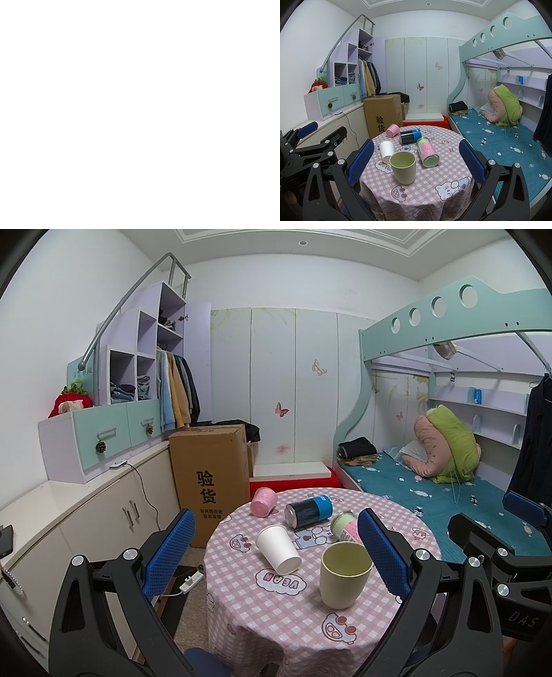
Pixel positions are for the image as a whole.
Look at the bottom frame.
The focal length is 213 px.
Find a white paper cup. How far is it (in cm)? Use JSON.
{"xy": [279, 550], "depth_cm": 36.7}
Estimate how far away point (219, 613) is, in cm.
29.9
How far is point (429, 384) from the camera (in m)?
1.812
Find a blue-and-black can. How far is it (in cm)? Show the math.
Location: (309, 511)
Opposite edges: (285, 519), (332, 505)
Size in pixels = √((332 - 285)² + (519 - 505)²) = 49 px
True size ≈ 12.6 cm
Distance from the camera = focal length × true size / size in pixels = 213 × 12.6 / 49 = 54.8 cm
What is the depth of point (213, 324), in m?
1.628
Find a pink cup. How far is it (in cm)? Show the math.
Location: (264, 501)
Opposite edges: (257, 516), (270, 488)
Size in pixels = √((270 - 257)² + (516 - 488)²) = 31 px
True size ≈ 8.9 cm
Distance from the camera = focal length × true size / size in pixels = 213 × 8.9 / 31 = 61.2 cm
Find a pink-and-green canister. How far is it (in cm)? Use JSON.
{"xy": [345, 527], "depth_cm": 41.5}
